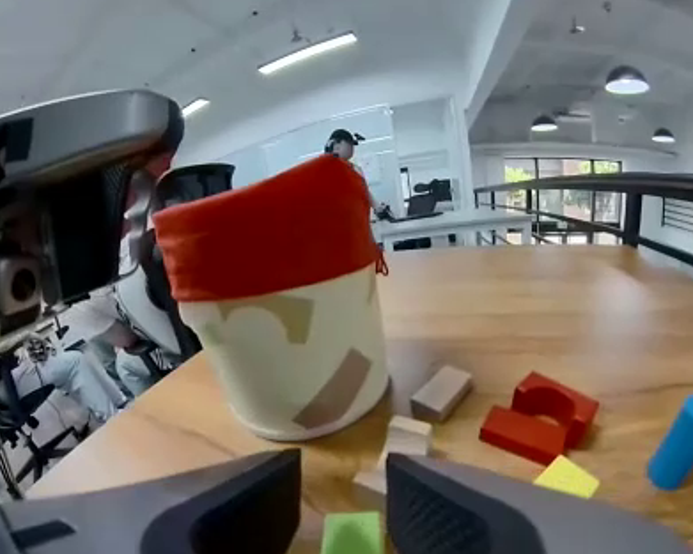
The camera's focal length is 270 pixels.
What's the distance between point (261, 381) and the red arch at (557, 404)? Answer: 23.2 centimeters
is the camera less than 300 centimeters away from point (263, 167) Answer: nope
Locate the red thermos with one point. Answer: I can't see the red thermos here.
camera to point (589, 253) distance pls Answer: 57.3 centimeters
